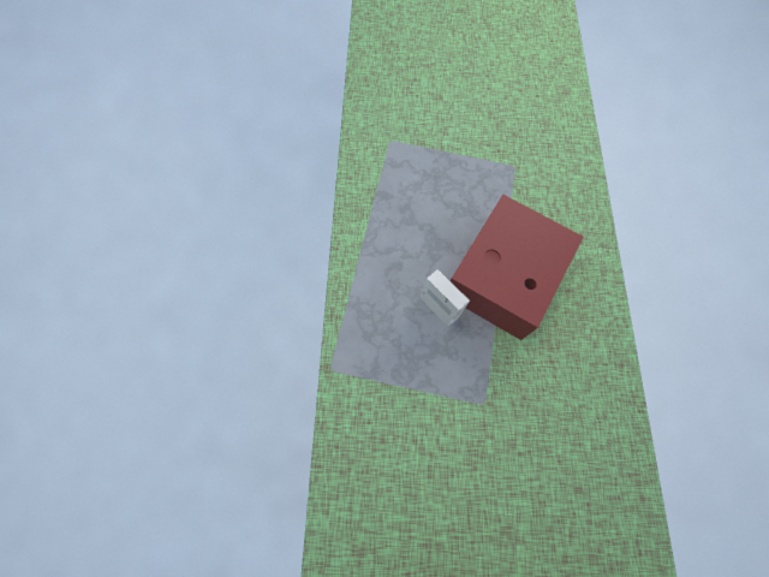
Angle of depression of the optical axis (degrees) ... 68
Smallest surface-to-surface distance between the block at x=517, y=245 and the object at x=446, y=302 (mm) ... 10
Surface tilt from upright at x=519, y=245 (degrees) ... 90
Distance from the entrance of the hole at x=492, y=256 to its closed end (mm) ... 5
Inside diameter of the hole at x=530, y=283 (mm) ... 19
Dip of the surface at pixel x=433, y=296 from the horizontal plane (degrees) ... 90
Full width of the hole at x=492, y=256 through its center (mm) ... 26
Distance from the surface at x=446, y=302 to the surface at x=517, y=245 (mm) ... 149
